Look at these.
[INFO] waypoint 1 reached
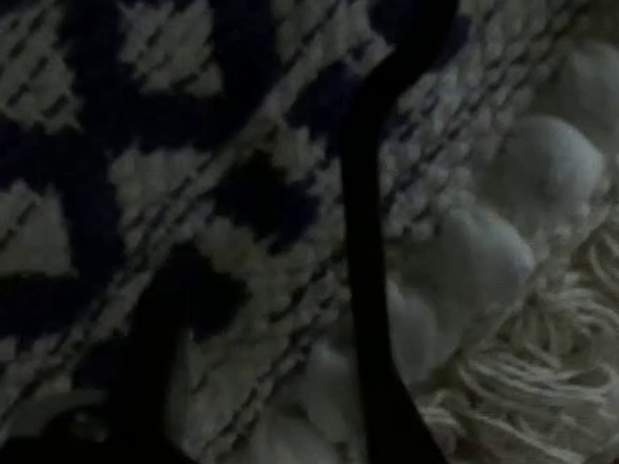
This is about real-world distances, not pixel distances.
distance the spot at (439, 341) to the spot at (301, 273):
2.9 cm
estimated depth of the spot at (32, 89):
17.5 cm
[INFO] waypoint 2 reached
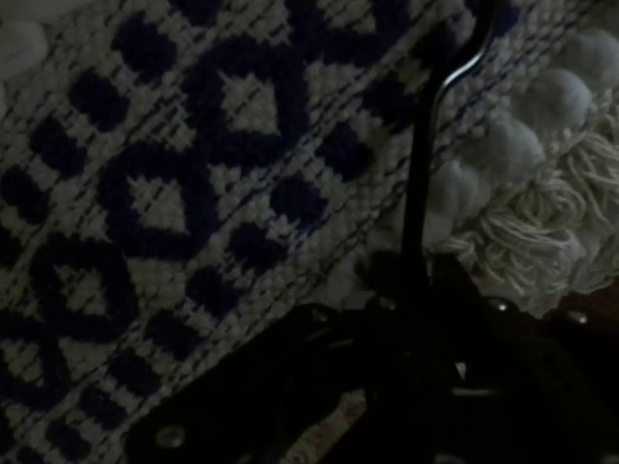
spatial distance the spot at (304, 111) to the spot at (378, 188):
3.4 cm
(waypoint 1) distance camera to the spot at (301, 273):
18.8 cm
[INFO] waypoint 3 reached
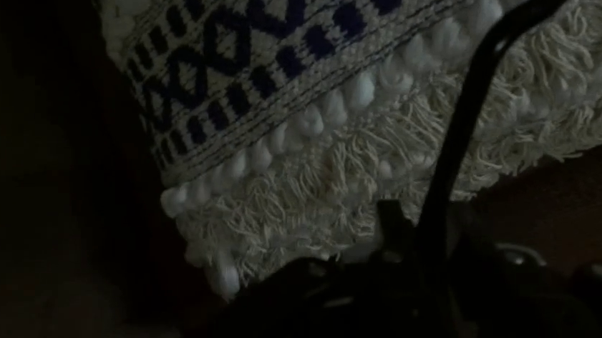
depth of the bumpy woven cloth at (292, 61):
30.1 cm
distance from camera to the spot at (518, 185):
39.8 cm
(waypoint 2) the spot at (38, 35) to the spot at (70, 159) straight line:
3.9 cm
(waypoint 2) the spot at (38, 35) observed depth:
15.0 cm
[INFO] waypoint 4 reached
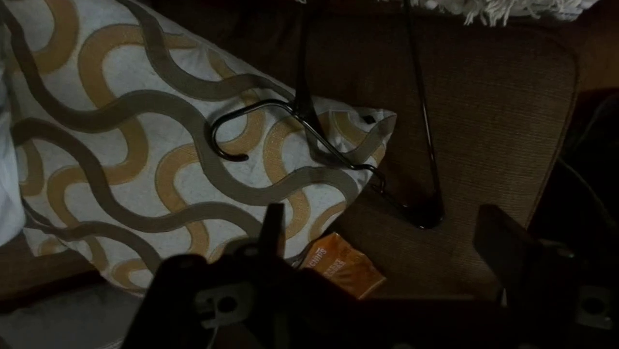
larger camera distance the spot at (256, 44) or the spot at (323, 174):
the spot at (256, 44)
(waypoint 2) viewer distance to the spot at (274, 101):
14.9 cm
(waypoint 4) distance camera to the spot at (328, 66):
48.3 cm
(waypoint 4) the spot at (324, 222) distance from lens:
44.5 cm
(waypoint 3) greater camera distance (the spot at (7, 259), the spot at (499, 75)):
the spot at (7, 259)
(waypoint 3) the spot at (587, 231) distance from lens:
36.9 cm
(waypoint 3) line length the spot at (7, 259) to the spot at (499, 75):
41.8 cm
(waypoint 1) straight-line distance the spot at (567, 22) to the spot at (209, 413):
10.0 cm
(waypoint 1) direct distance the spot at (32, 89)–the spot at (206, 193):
3.6 cm
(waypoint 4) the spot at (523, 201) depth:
42.7 cm
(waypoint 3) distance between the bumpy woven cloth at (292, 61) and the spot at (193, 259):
18.6 cm
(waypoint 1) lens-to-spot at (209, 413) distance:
19.2 cm
